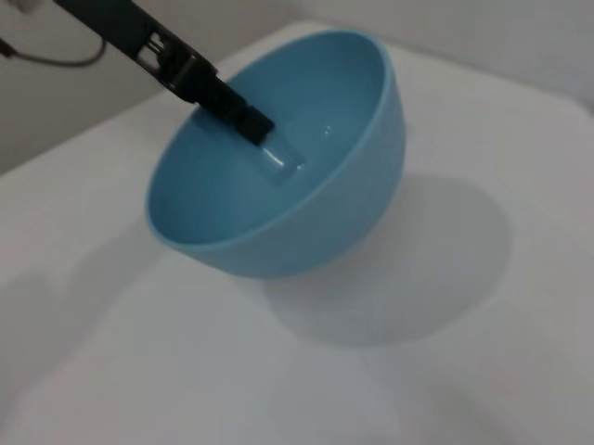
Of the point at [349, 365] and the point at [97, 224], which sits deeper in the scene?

Comparing the point at [97, 224] and the point at [349, 365], the more distant object is the point at [97, 224].

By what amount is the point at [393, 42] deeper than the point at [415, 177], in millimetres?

How much farther the point at [393, 42] is than the point at [415, 177] from the camera: 165 mm.

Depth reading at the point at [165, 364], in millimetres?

The point at [165, 364] sits 358 mm from the camera.

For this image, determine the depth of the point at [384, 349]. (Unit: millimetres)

The distance between the lens and the point at [384, 349] is 326 mm.

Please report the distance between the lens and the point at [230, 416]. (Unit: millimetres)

The scene depth at the point at [230, 416] is 319 mm.

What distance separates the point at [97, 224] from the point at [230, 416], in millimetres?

As the crow flies, the point at [97, 224] to the point at [230, 416] is 253 mm.

